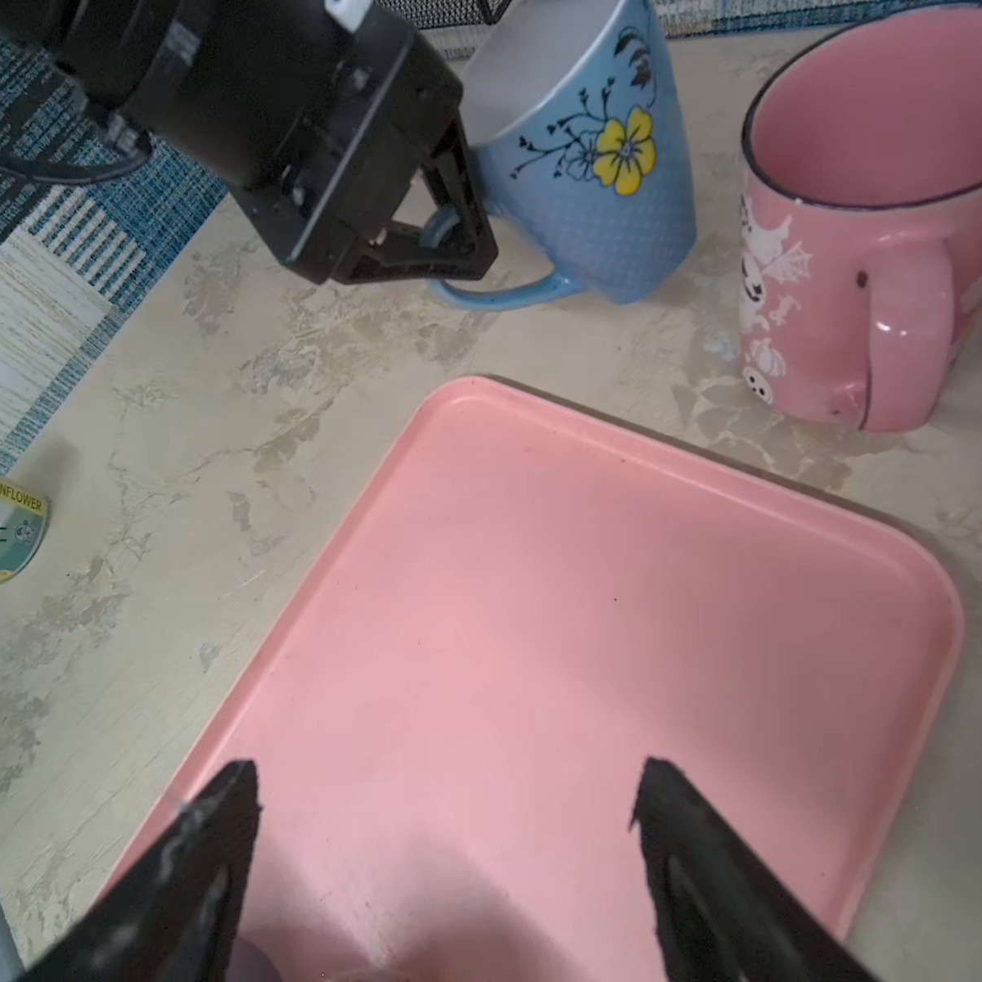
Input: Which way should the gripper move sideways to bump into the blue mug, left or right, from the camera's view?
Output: Right.
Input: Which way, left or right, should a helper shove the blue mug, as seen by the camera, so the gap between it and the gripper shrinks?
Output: Left.
